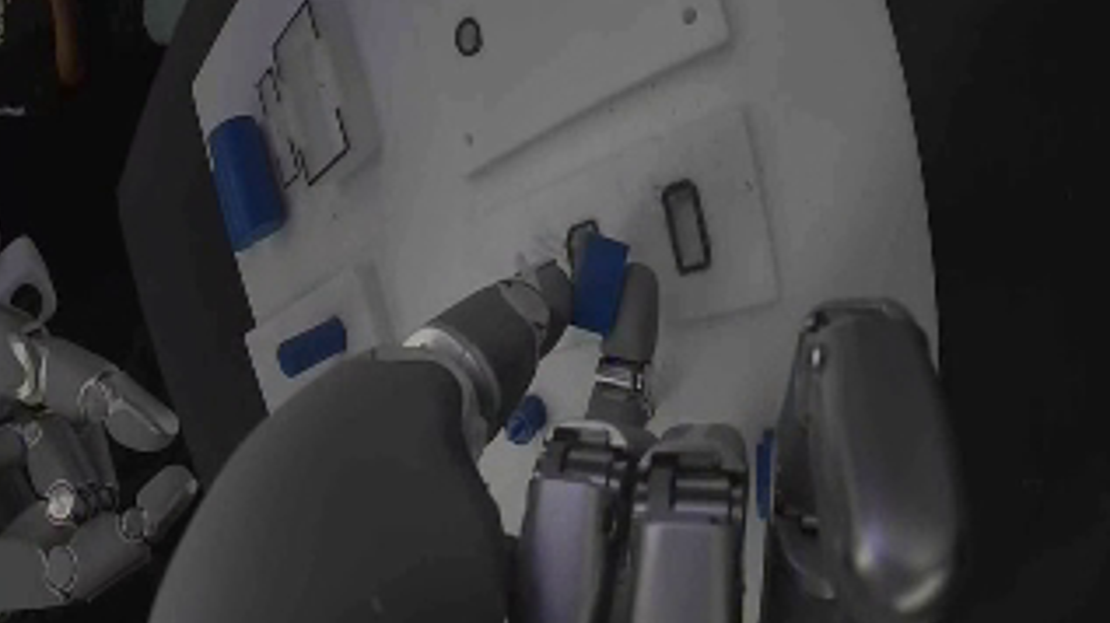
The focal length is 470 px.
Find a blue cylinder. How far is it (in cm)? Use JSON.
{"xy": [246, 187], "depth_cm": 24.3}
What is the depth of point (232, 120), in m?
0.24
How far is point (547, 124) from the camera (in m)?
0.16
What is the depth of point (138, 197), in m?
0.43
